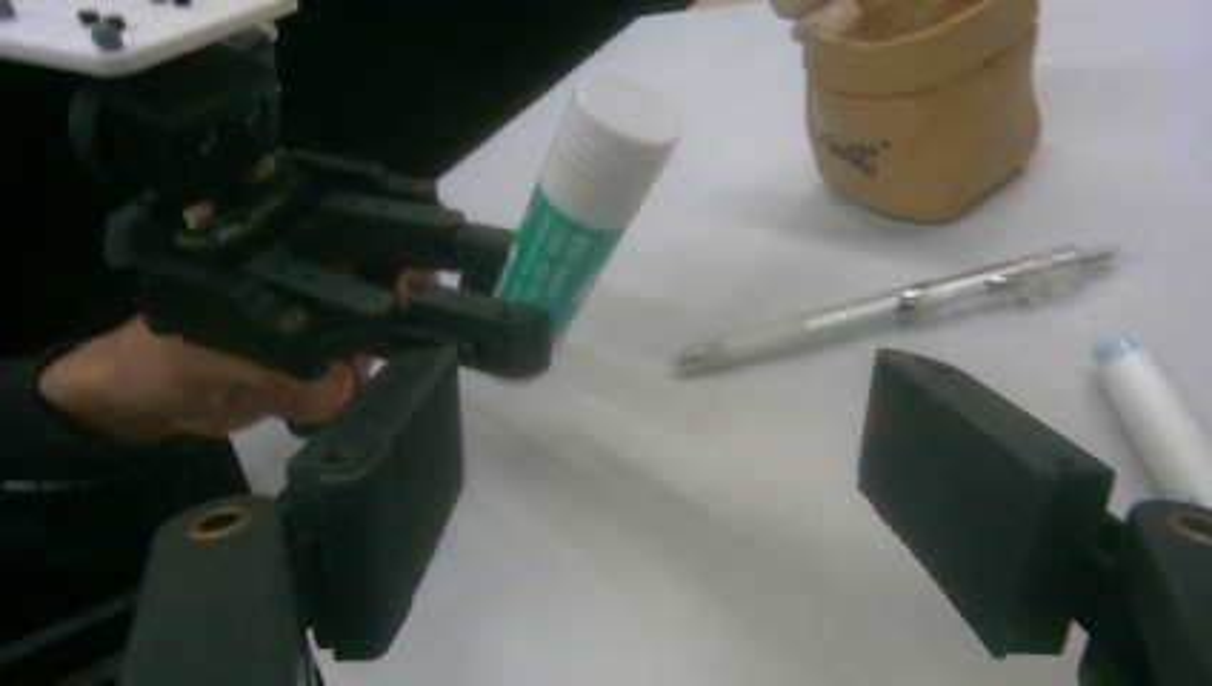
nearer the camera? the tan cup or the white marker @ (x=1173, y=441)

The white marker

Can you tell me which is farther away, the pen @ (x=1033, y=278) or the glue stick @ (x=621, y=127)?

The pen

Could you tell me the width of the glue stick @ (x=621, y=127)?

About 2.4 centimeters

